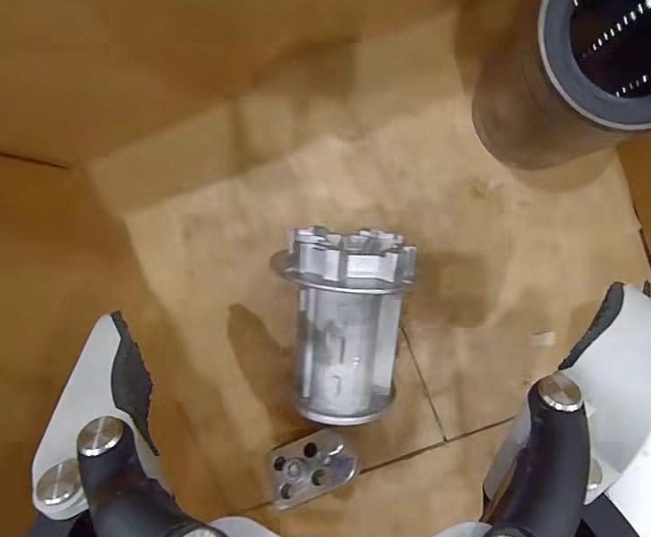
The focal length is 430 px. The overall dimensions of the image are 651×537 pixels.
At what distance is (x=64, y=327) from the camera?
16.2 cm

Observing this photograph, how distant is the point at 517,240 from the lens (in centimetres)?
17.7

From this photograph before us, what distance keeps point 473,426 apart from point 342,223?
0.107m

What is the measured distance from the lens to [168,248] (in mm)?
194

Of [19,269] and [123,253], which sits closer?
[19,269]

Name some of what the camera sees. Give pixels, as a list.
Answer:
- hub [345,348]

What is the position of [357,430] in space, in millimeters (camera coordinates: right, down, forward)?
(11, 73, 190)

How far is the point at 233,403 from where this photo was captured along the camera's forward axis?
0.197 metres

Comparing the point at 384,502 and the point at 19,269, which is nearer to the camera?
the point at 19,269

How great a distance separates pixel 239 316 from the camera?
193mm

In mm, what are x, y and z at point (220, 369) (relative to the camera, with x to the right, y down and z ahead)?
(-49, 46, 196)

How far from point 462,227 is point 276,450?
124 millimetres

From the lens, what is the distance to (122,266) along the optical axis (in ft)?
0.644

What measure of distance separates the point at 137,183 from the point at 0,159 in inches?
1.88

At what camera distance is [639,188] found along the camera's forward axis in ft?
0.527

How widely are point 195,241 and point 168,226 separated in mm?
13

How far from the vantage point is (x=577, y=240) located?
0.174m
